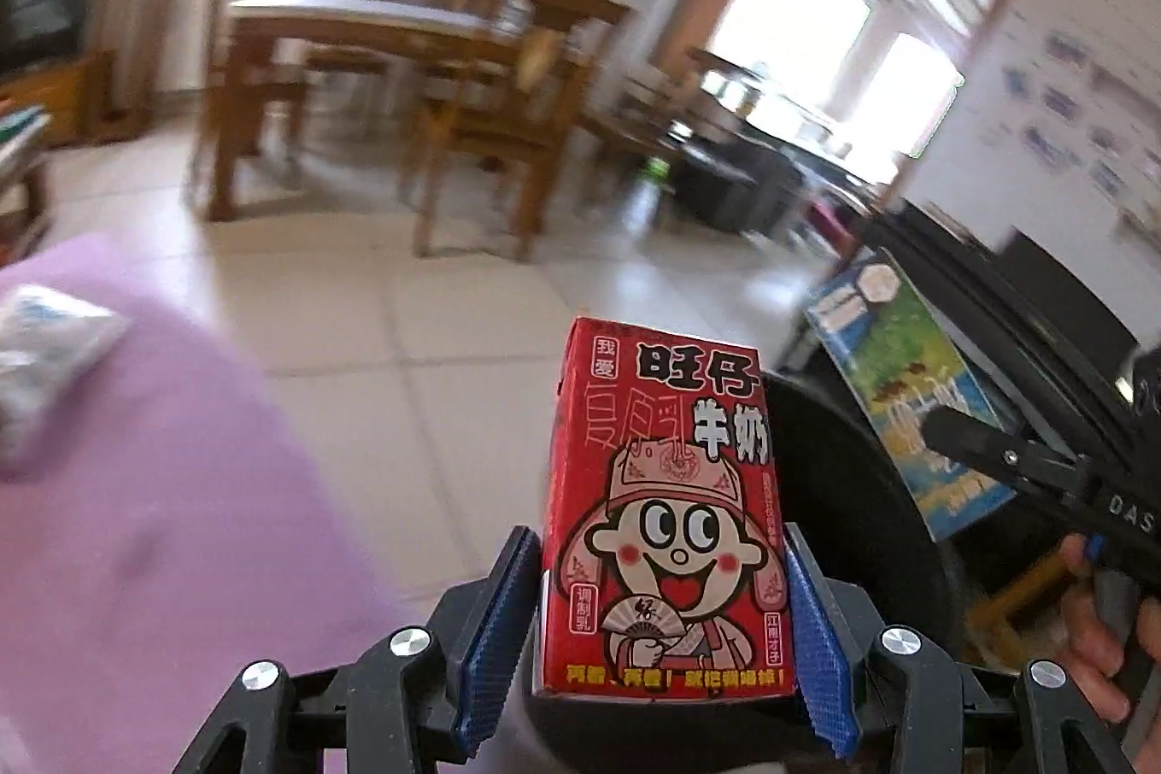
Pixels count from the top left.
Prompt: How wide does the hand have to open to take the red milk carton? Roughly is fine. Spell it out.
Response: Five centimetres

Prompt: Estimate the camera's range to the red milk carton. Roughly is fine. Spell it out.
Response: Ten centimetres

